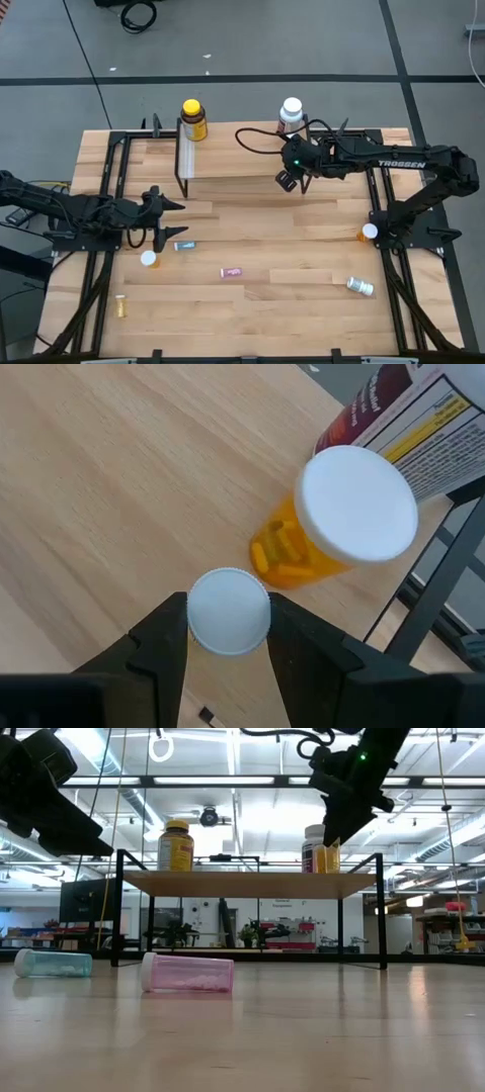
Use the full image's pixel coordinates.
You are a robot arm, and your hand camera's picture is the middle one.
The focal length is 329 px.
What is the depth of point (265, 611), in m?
0.10
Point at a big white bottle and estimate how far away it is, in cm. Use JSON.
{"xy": [424, 409], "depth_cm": 12.3}
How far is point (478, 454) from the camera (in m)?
0.13
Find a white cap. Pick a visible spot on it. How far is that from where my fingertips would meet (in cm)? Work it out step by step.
Where the fingertips would meet: at (230, 603), depth: about 10.9 cm
White cap: at (228, 610), depth: about 10.1 cm
Forward = object depth - fingertip depth = 10.1 - 10.9 = -0.8 cm
Right of the fingertips: about -0.2 cm
Down from the fingertips: about 0.1 cm
Distance = sqrt(forward^2 + right^2 + down^2) = sqrt((-0.8)^2 + (-0.2)^2 + 0.1^2) = 0.8 cm
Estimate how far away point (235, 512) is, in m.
0.18
